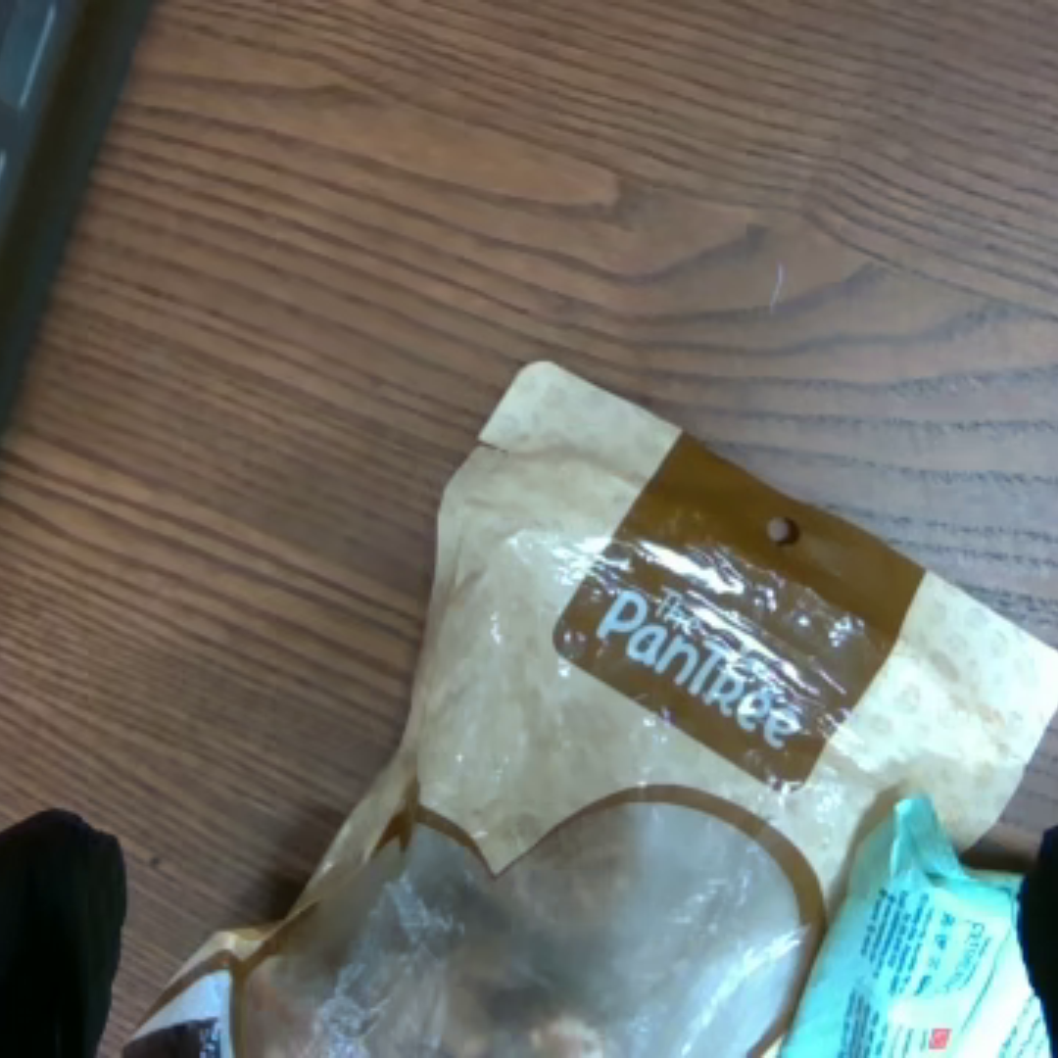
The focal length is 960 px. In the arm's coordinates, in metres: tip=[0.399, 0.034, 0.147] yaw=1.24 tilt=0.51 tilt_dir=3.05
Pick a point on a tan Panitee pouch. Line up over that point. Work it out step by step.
Tan Panitee pouch: pixel (706, 677)
Going straight down, the gripper lands at: (628, 700)
Gap right in the picture ≈ 0.018 m
Gap up in the picture ≈ 0.006 m
Picture right, in the arm's axes = (cos(yaw), sin(yaw)) = (cos(1.24), sin(1.24)) = (0.325, 0.946)
Picture up, in the arm's axes = (-sin(yaw), cos(yaw)) = (-0.946, 0.325)
Move = gap right * picture right + gap up * picture up = 0.018 * (0.325, 0.946) + 0.006 * (-0.946, 0.325) = (0.000, 0.019) m
New position = tip + move = (0.399, 0.034) + (0.000, 0.019) = (0.399, 0.053) m
Distance to move = sqrt(0.000^2 + 0.019^2) = 0.019 m
Lined up to begin with (within 0.02 m)? 0.019 < 0.02, so yes
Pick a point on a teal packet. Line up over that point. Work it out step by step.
Teal packet: pixel (921, 988)
Going straight down, the gripper lands at: (628, 700)
Gap right in the picture ≈ 0.065 m
Gap up in the picture ≈ -0.059 m
Picture right, in the arm's axes = (cos(yaw), sin(yaw)) = (cos(1.24), sin(1.24)) = (0.325, 0.946)
Picture up, in the arm's axes = (-sin(yaw), cos(yaw)) = (-0.946, 0.325)
Move = gap right * picture right + gap up * picture up = 0.065 * (0.325, 0.946) + (-0.059) * (-0.946, 0.325) = (0.077, 0.042) m
New position = tip + move = (0.399, 0.034) + (0.077, 0.042) = (0.476, 0.076) m
Distance to move = sqrt(0.077^2 + 0.042^2) = 0.088 m
Lined up to begin with (within 0.02 m)? 0.088 >= 0.02, so no
